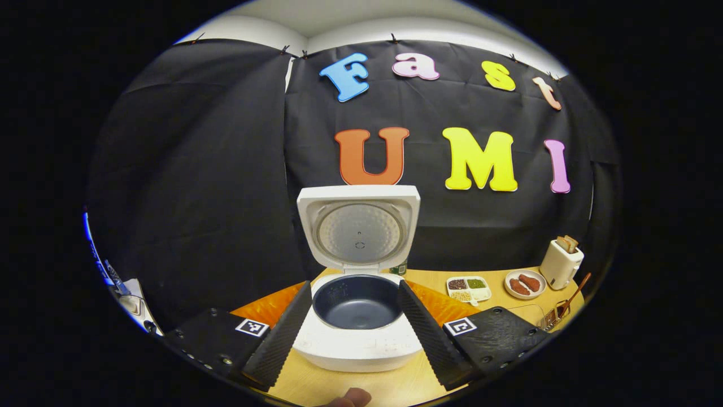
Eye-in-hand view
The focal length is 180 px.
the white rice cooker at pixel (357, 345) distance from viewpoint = 18.5 cm
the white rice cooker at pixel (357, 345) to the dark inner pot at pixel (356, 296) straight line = 18.6 cm
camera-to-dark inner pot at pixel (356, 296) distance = 37.0 cm
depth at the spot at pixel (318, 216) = 31.1 cm
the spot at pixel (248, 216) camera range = 62.6 cm
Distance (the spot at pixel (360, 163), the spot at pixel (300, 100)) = 49.2 cm
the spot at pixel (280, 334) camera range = 6.6 cm
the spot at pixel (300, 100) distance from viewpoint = 70.5 cm
